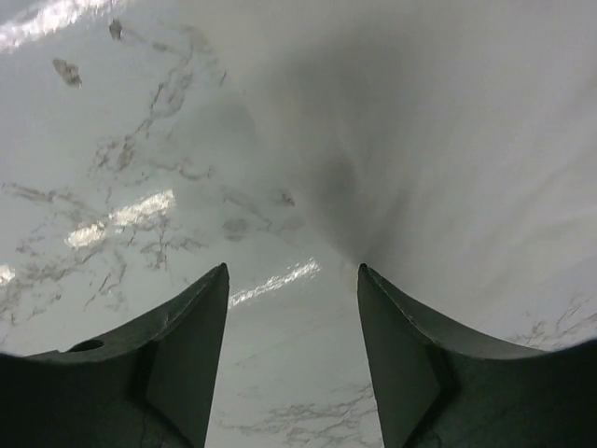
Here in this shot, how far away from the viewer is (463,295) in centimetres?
22.5

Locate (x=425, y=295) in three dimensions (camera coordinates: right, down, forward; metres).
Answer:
(0.078, 0.043, 0.219)

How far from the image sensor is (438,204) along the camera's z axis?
19.4 cm

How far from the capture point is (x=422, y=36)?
158mm

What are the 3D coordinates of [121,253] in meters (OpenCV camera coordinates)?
(-0.083, 0.014, 0.173)

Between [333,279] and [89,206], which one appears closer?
[89,206]

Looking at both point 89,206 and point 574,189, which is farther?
point 574,189

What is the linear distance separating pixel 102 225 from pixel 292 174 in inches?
3.55

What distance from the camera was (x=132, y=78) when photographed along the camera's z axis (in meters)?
0.14

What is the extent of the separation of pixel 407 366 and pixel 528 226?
0.17m

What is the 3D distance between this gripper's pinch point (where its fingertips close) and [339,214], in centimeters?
5.1

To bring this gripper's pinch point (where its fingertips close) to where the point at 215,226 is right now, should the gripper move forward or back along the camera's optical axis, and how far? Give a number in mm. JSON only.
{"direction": "forward", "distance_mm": 27}

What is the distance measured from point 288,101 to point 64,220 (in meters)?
0.11

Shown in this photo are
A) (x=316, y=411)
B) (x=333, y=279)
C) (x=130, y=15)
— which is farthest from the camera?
(x=316, y=411)

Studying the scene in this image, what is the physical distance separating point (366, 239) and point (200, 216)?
8.6 cm

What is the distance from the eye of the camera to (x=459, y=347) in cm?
7.0

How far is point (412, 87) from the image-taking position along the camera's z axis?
166 mm

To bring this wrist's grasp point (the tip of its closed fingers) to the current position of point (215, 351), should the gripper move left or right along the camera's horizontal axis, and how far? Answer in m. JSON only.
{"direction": "left", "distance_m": 0.026}

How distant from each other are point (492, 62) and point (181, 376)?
18.2 cm

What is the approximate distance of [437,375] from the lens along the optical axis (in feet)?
0.21

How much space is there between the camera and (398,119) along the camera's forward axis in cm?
17.1

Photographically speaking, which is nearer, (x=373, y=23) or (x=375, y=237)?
(x=373, y=23)

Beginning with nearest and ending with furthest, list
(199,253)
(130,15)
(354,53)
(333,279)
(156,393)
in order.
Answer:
(156,393)
(130,15)
(354,53)
(199,253)
(333,279)

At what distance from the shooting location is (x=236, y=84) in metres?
0.15

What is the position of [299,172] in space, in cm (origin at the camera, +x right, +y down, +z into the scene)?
(0.1, -2.5, 17.3)

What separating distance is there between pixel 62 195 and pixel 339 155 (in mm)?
124

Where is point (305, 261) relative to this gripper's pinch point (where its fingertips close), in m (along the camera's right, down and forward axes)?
(0.006, -0.001, 0.045)
